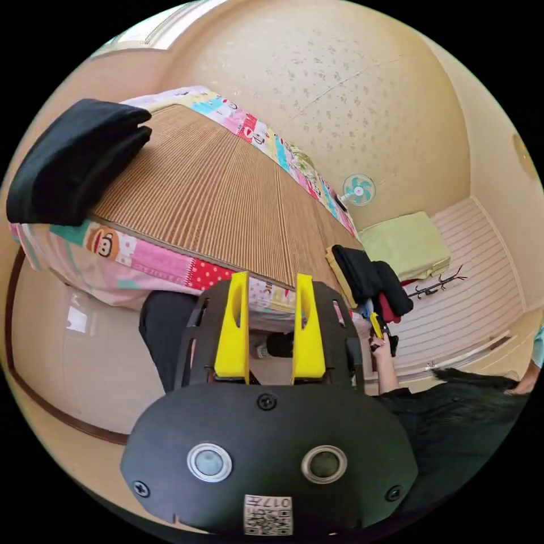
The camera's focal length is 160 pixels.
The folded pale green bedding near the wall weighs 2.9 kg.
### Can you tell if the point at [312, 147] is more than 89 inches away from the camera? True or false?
false

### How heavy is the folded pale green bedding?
It weighs 2.9 kg.

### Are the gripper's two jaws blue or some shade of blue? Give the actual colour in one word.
Yellow

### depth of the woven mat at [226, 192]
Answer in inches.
16.9 inches

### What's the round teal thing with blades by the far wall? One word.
Fan

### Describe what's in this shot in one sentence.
A wrist-camera view of a bedroom, with a gripper with yellow jaws in front of a bed that has a brown mat, colourful patterned bedding and folded dark clothes on it.

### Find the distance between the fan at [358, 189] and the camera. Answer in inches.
54.4 inches

